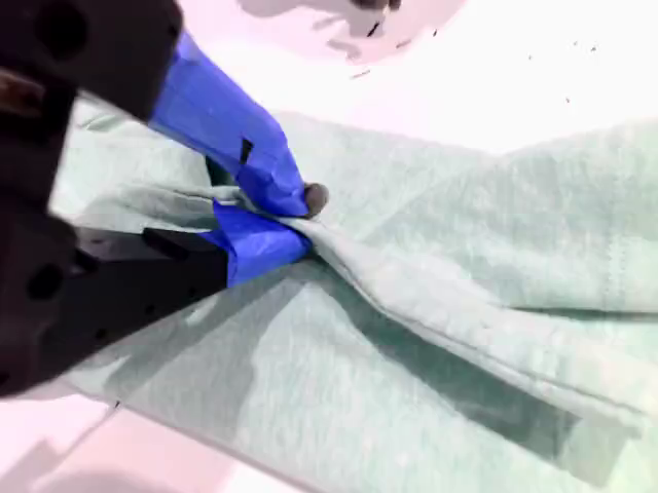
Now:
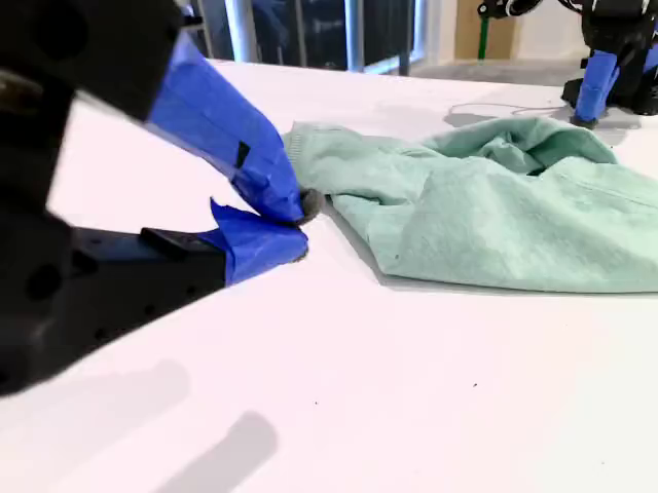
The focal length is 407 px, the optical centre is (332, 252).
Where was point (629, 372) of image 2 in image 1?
out of view
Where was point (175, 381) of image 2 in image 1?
out of view
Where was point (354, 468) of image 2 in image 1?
out of view
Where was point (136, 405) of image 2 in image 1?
out of view
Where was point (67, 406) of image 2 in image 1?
out of view
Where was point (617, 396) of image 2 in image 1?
out of view
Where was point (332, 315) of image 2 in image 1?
[18, 478]
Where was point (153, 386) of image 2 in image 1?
out of view
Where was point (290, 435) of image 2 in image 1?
out of view
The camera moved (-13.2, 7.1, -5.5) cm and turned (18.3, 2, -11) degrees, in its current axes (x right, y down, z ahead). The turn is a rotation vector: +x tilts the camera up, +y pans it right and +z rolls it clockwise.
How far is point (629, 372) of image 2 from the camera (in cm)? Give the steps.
Same point in image 1: out of view, so can't triangulate
Depth by eye: about 13.1 cm
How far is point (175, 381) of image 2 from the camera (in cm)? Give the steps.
Same point in image 1: out of view, so can't triangulate
Depth by eye: about 14.2 cm
